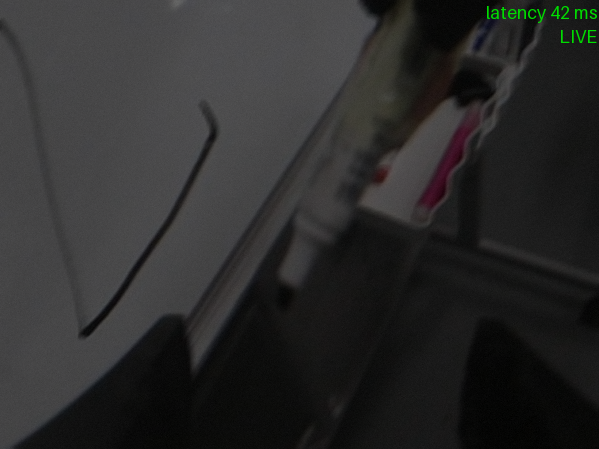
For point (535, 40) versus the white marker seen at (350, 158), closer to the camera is the white marker seen at (350, 158).
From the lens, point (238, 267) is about thirty-seven centimetres away.
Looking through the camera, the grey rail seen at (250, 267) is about thirty-seven centimetres away.
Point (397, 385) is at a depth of one hundred eighteen centimetres.
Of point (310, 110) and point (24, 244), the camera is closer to point (24, 244).
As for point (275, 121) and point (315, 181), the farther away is point (275, 121).
